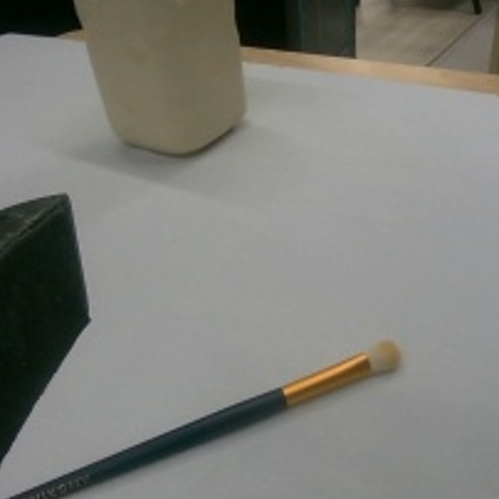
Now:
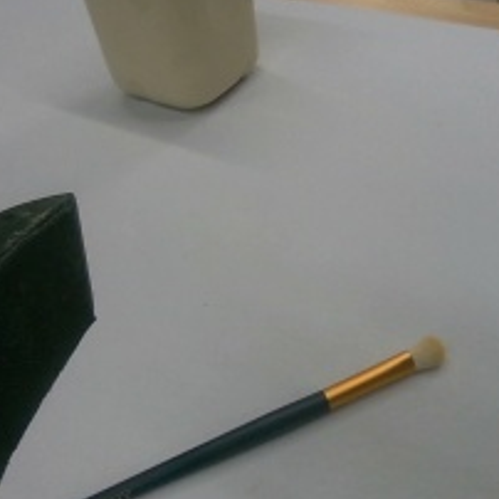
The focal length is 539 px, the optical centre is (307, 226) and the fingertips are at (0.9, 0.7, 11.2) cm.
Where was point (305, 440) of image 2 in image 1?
[262, 434]
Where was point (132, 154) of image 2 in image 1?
[124, 192]
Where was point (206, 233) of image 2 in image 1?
[187, 257]
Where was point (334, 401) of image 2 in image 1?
[292, 398]
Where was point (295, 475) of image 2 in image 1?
[248, 466]
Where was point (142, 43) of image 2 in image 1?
[138, 93]
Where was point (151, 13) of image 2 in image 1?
[148, 64]
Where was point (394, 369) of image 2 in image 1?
[350, 370]
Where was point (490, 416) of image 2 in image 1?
[443, 413]
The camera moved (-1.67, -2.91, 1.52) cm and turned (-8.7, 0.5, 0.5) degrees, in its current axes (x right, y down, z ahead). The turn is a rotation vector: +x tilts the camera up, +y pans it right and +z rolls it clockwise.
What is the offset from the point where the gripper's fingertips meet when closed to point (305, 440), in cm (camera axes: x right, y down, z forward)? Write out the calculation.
In image 1: (262, 434)
Lens distortion: small
Without the rotation = (262, 434) rotated by (8.7, -0.5, -0.5) degrees = (261, 345)
Shift in y = 345 - 440 = -95 px
Pixels from centre = 345 - 226 = 119 px
Depth = (focal length * move down - pixels from centre * move ahead) / shift = (539 * (-2.91) - 119 * 1.52) / (-95) = (-1568.49 - 180.88) / (-95) = -1749.37 / (-95) = 18.4 cm
Right of the camera = (x - centre x) * depth / focal length = (305 - 307) * 18.4 / 539 = -0.1 cm
Down from the camera = (y - centre y) * depth / focal length = (440 - 226) * 18.4 / 539 = 7.3 cm
From the fingertips = (right, down, depth) - fingertips = (-0.1, 7.3, 18.4) - (0.9, 0.7, 11.2) = (-1.0, 6.6, 7.2) cm
If I closed now, would that point be between the fingertips? no
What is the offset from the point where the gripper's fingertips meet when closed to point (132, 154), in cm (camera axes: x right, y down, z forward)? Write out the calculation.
In image 1: (124, 192)
Lens distortion: small
Without the rotation = (124, 192) rotated by (8.7, -0.5, -0.5) degrees = (114, 110)
Shift in y = 110 - 154 = -44 px
Pixels from centre = 110 - 226 = -116 px
Depth = (focal length * move down - pixels from centre * move ahead) / shift = (539 * (-2.91) - (-116) * 1.52) / (-44) = (-1568.49 - (-176.32)) / (-44) = -1392.17 / (-44) = 31.6 cm
Right of the camera = (x - centre x) * depth / focal length = (132 - 307) * 31.6 / 539 = -10.3 cm
Down from the camera = (y - centre y) * depth / focal length = (154 - 226) * 31.6 / 539 = -4.2 cm
From the fingertips = (right, down, depth) - fingertips = (-10.3, -4.2, 31.6) - (0.9, 0.7, 11.2) = (-11.2, -4.9, 20.4) cm
If I closed now, would that point be between the fingertips? no
